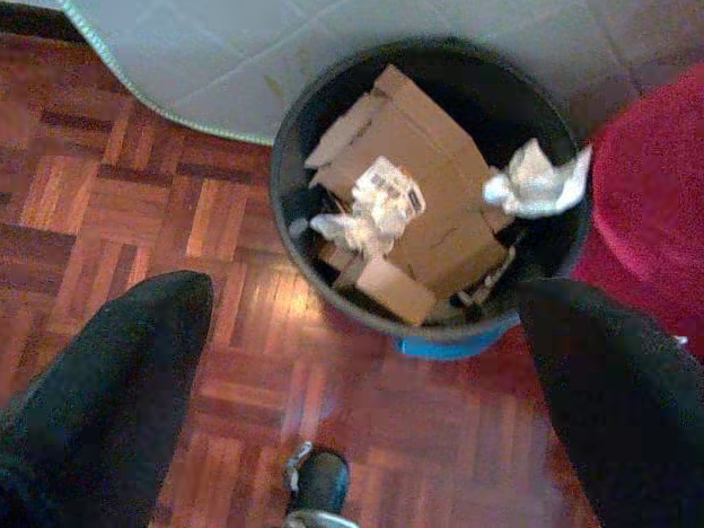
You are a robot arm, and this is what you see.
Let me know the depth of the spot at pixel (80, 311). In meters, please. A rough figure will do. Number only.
0.68
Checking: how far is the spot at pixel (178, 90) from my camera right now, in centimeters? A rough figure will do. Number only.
69
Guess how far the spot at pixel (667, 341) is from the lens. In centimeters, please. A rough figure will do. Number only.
7
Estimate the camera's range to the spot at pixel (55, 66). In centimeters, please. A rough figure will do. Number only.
77
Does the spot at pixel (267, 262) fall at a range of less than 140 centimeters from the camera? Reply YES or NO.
YES.
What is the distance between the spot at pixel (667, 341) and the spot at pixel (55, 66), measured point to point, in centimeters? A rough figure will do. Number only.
96
